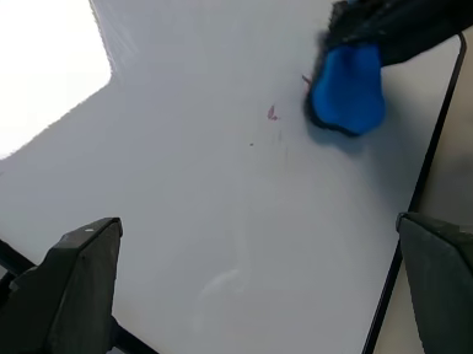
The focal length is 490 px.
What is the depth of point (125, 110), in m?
0.184
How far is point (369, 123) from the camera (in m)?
0.247
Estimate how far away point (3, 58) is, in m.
0.166
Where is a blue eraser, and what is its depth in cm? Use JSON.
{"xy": [348, 100], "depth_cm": 24.3}
